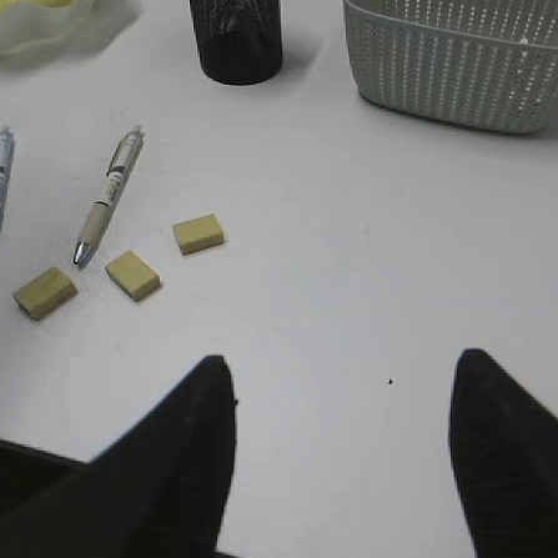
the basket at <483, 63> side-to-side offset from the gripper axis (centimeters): right: 10.9
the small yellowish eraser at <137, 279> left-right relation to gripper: left
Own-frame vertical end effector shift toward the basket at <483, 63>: up
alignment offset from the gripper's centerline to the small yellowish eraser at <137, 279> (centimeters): left: 12.9 / down: 9.3
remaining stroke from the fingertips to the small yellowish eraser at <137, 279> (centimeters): 26.2
